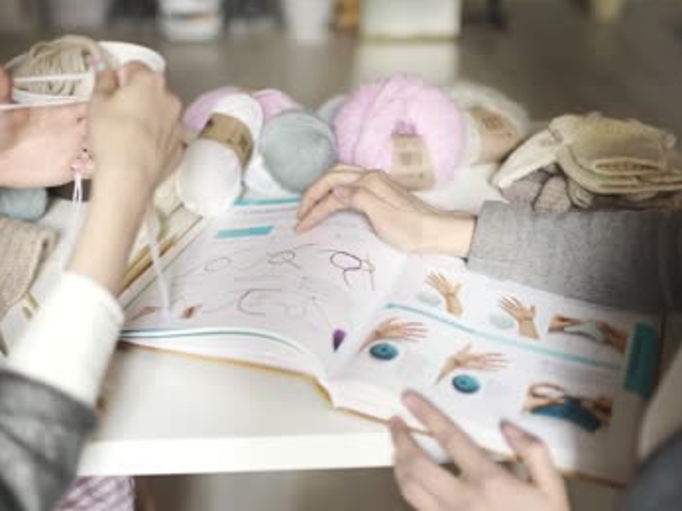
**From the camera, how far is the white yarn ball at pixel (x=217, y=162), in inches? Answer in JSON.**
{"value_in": 44.6}

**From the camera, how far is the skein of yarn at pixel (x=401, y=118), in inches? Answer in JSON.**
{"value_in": 47.8}

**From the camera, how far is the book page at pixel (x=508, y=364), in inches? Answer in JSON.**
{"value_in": 36.2}

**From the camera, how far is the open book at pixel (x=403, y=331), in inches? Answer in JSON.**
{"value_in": 37.5}

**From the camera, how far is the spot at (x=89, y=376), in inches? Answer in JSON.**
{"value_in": 31.6}

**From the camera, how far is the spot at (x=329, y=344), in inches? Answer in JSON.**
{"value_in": 36.8}

